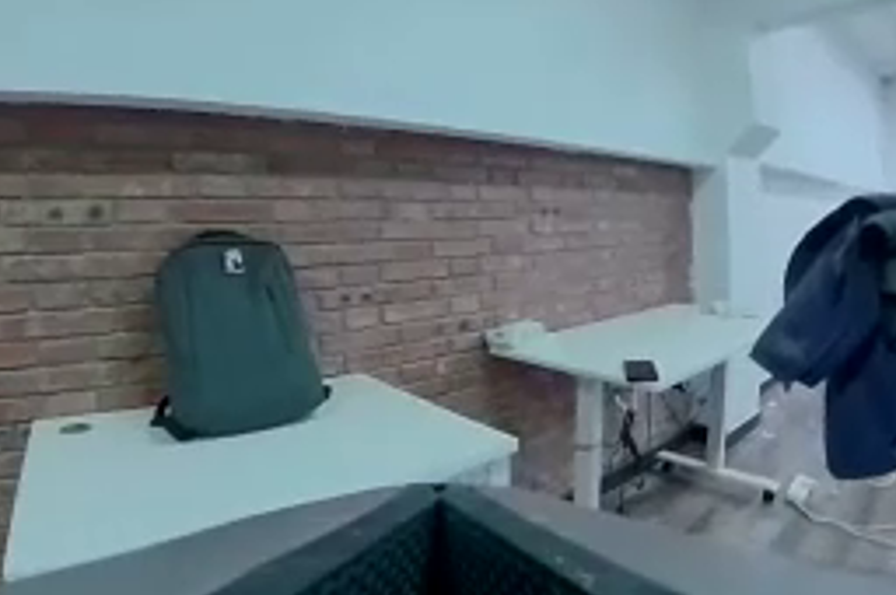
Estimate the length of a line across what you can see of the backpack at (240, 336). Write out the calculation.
True size: about 28.6 cm
Opposite edges: (162, 336), (309, 336)
Apparent size = 309 - 162 = 147 px
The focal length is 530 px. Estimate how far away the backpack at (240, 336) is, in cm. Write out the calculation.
Depth = focal length * true size / apparent size = 530 * 28.6 / 147 = 103.1 cm
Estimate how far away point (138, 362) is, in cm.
106.0
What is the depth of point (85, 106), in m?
1.009
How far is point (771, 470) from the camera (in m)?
2.005
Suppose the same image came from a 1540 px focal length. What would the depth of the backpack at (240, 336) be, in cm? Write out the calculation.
Depth = focal length * true size / apparent size = 1540 * 28.6 / 147 = 299.6 cm
